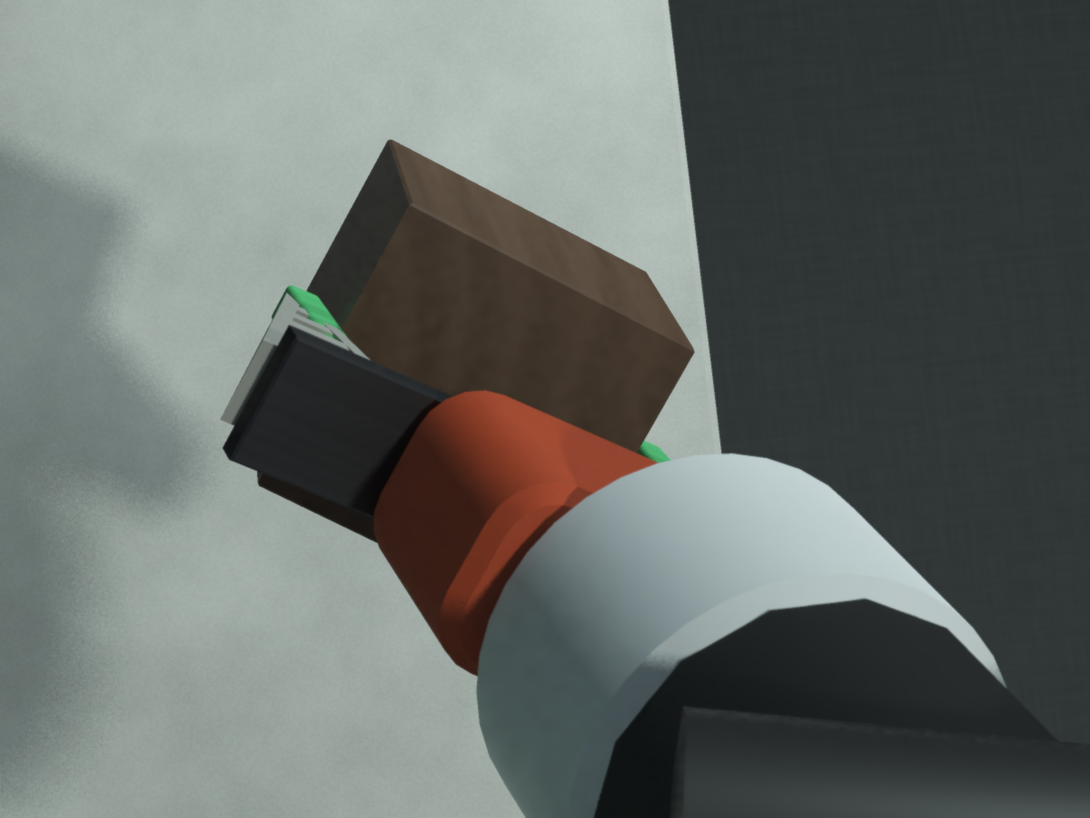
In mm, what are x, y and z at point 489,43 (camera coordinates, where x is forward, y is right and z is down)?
(884, -17, -109)

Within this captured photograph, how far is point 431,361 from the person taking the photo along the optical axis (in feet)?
1.779

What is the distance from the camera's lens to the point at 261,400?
1.571 feet

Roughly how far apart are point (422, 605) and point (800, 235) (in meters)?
1.208

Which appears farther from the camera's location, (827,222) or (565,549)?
(827,222)

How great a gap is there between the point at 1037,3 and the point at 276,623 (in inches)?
38.19

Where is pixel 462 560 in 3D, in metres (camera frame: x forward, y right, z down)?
(0.455, -0.013, 0.023)

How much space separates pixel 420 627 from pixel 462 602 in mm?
385

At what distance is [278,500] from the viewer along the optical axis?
2.781 feet

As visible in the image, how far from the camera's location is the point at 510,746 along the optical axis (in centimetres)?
44.2

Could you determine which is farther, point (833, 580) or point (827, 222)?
point (827, 222)

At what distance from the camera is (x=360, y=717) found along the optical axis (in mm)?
831

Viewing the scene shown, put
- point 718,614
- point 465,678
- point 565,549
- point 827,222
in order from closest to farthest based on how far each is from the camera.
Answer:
point 718,614 < point 565,549 < point 465,678 < point 827,222

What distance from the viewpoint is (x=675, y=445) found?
852 mm

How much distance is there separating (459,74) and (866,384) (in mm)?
783

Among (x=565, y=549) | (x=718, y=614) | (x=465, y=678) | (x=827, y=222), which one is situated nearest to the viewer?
(x=718, y=614)

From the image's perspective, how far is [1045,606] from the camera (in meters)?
1.600

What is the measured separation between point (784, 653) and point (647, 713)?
0.86 inches

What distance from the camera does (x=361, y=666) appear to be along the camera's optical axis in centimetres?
83.5

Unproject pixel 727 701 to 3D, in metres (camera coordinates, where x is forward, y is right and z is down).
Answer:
(0.399, 0.025, 0.039)

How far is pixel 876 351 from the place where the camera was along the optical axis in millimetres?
1638

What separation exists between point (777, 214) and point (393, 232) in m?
1.137
